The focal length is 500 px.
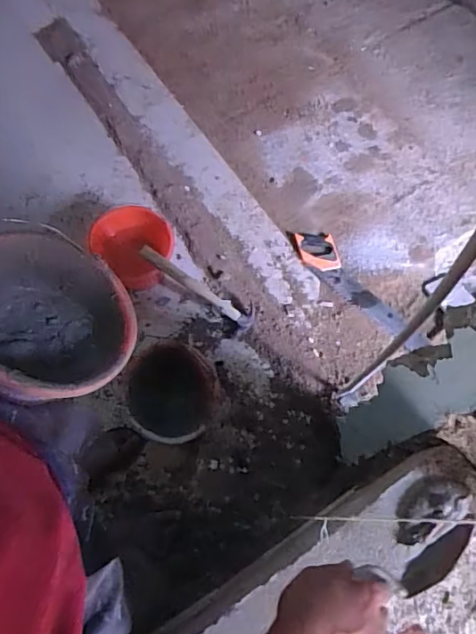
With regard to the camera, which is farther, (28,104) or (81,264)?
(28,104)

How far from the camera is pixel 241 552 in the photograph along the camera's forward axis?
1167 mm

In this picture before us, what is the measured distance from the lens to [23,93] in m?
1.668

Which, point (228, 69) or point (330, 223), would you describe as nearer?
point (330, 223)

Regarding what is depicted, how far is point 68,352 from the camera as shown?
72.8 cm

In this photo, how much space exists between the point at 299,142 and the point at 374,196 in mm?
296

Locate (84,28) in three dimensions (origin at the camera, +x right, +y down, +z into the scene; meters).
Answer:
(-0.540, -1.015, 1.742)

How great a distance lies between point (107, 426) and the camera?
50.16 inches

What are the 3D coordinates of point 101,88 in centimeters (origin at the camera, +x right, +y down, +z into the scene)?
(-46.3, -77.3, 167.8)

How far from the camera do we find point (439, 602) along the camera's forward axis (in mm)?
1250

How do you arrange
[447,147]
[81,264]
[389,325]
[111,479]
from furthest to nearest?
[447,147] > [389,325] > [111,479] > [81,264]

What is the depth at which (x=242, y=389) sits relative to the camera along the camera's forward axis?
1351mm

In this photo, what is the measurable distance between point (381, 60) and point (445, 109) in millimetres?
274

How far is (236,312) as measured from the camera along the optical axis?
1.382m

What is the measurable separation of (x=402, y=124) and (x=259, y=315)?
2.678ft

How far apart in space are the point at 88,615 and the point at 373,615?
1.013 ft

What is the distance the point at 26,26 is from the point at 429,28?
1.416 m

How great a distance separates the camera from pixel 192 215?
1.513 m

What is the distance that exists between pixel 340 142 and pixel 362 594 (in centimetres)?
143.9

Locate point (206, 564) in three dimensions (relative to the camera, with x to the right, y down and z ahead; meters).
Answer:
(-0.073, 0.570, 1.142)

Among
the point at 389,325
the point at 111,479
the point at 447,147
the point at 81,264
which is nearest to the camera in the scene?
the point at 81,264

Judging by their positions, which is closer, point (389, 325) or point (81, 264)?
point (81, 264)

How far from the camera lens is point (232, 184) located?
1558mm
